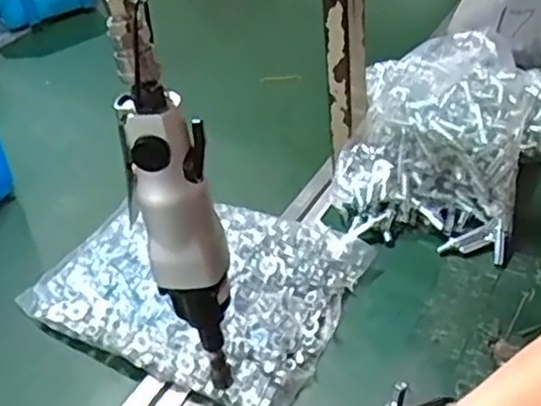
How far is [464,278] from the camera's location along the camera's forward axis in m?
0.63

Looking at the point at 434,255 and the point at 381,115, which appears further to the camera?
the point at 381,115

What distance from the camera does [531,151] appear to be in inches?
29.18

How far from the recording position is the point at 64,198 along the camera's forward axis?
788mm

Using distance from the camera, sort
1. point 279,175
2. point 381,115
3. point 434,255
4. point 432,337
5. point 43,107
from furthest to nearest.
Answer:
point 43,107, point 279,175, point 381,115, point 434,255, point 432,337

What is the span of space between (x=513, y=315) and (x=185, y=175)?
340mm

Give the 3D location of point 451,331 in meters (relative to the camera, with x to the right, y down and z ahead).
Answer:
(0.157, 0.111, 0.589)

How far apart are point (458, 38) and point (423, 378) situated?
0.42m

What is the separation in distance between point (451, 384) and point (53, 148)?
577 mm

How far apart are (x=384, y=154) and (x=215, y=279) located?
30.6 centimetres

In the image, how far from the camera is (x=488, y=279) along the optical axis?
2.043 feet

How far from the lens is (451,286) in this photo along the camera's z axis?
62.9 centimetres

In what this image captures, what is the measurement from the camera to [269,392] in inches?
21.58

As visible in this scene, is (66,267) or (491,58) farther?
(491,58)

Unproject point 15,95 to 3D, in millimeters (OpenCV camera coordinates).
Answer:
(-366, -155, 1005)

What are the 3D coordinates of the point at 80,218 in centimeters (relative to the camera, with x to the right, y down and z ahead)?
(-20.3, 1.6, 74.9)

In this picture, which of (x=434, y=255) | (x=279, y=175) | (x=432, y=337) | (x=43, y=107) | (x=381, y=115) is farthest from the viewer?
(x=43, y=107)

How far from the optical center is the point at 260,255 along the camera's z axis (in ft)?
2.05

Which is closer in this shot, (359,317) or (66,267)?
(359,317)

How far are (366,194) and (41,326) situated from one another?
328mm

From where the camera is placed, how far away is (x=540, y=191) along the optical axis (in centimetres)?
73.9

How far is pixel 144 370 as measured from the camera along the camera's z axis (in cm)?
58.3

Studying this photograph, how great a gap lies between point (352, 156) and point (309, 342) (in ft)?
0.67
